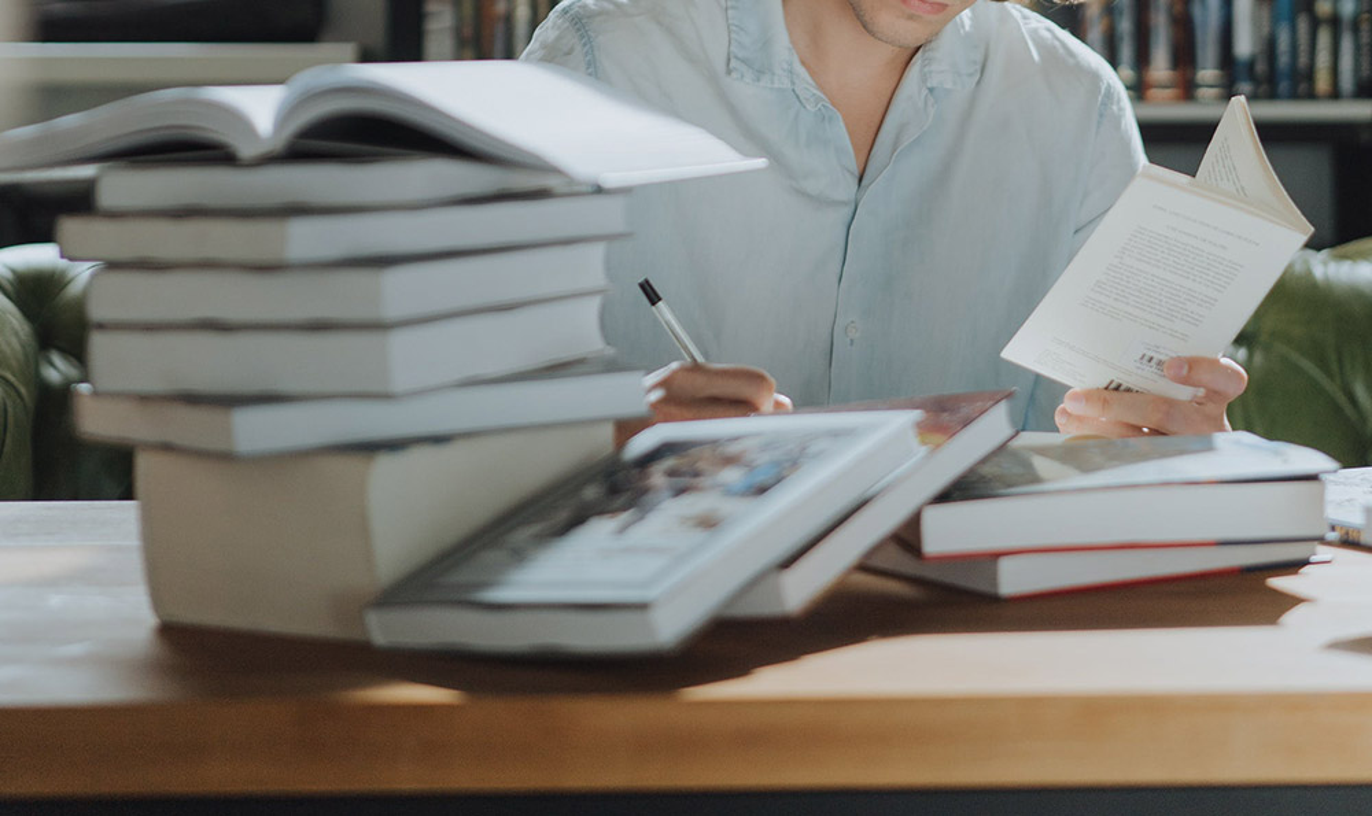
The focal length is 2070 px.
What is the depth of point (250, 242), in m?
0.92
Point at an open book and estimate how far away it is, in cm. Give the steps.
Location: (1166, 269)
Edge pixels: (1054, 379), (1271, 170)
Span in the image = sqrt((1271 - 1054)^2 + (379 - 170)^2) = 301 px
True span: about 17.7 cm
Depth = focal length * true span / span in the image = 2070 * 17.7 / 301 = 121.7 cm
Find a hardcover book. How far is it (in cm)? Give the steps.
Location: (364, 412)
Edge pixels: (80, 428), (640, 395)
Span in the image = sqrt((640 - 80)^2 + (428 - 395)^2) = 561 px
True span: about 25.5 cm
Depth = focal length * true span / span in the image = 2070 * 25.5 / 561 = 94.1 cm
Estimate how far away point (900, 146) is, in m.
1.70
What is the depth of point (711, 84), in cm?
172.0
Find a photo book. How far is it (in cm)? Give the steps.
Location: (646, 535)
Edge pixels: (375, 642), (914, 428)
Span in the image = sqrt((914 - 375)^2 + (642 - 428)^2) = 580 px
True span: about 25.8 cm
Depth = focal length * true span / span in the image = 2070 * 25.8 / 580 = 92.1 cm
